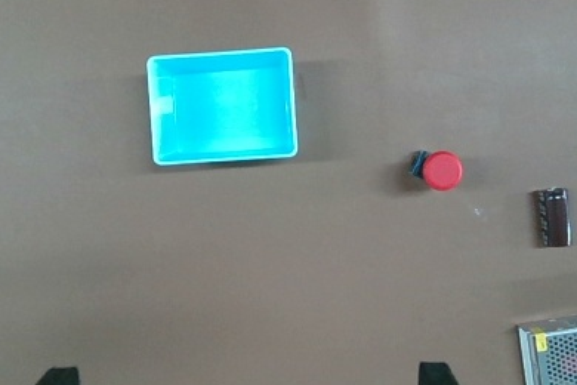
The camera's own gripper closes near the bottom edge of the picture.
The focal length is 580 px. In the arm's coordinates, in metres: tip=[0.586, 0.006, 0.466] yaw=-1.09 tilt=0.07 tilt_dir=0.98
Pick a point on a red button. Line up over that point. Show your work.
Red button: at (443, 166)
Going straight down, the gripper lands at: (294, 206)
Gap right in the image: about 0.147 m
Gap up in the image: about 0.044 m
Image right, in the arm's axes = (cos(yaw), sin(yaw)) = (cos(-1.09), sin(-1.09)) = (0.462, -0.887)
Image up, in the arm's axes = (-sin(yaw), cos(yaw)) = (0.887, 0.462)
Move = gap right * image right + gap up * image up = 0.147 * (0.462, -0.887) + 0.044 * (0.887, 0.462) = (0.107, -0.110) m
Goal = tip + move = (0.586, 0.006) + (0.107, -0.110) = (0.693, -0.104) m
Length of the move = sqrt(0.107^2 + (-0.110)^2) = 0.153 m
Lined up to begin with (within 0.02 m)? 0.153 >= 0.02, so no
